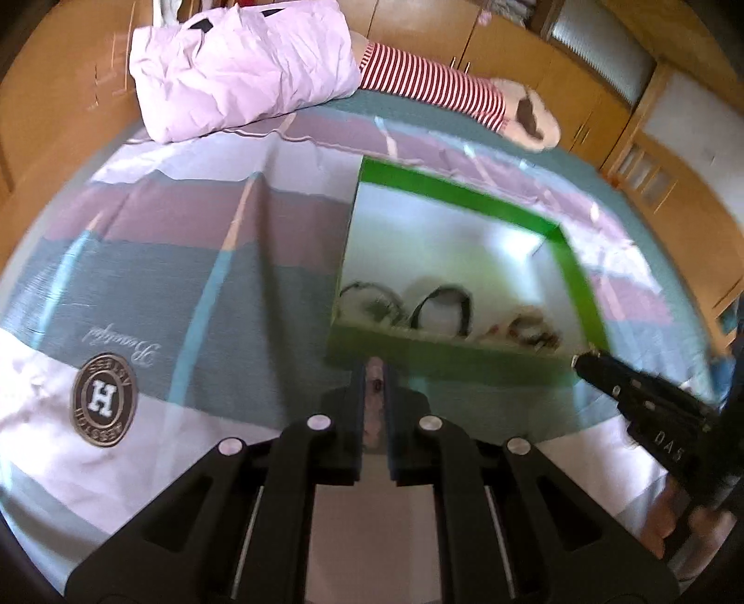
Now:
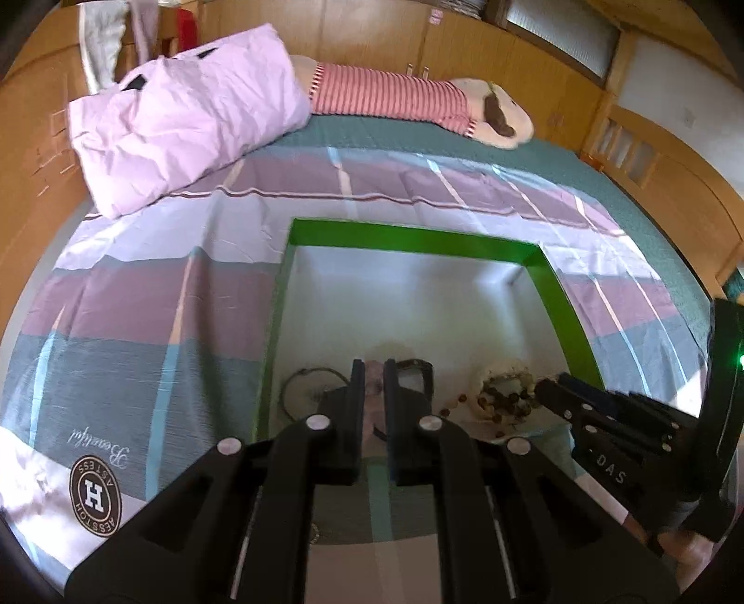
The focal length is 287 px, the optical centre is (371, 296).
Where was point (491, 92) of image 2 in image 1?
[526, 96]
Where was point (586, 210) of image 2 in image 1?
[601, 216]
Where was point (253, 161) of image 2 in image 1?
[304, 116]
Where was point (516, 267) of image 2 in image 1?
[540, 239]
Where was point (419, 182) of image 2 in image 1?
[457, 160]
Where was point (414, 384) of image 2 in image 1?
[454, 310]
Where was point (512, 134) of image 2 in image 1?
[540, 137]
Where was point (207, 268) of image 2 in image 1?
[266, 191]
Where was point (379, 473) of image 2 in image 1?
[421, 385]
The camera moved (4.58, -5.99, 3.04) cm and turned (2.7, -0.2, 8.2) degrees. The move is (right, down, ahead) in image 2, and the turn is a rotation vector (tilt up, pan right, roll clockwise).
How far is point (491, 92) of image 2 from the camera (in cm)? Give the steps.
Same point in image 1: (526, 96)
Lens distortion: too large to triangulate
Depth by eye ≈ 72.8 cm
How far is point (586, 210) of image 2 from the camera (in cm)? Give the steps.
Same point in image 1: (601, 216)
Lens distortion: too large to triangulate
Depth by eye ≈ 56.8 cm
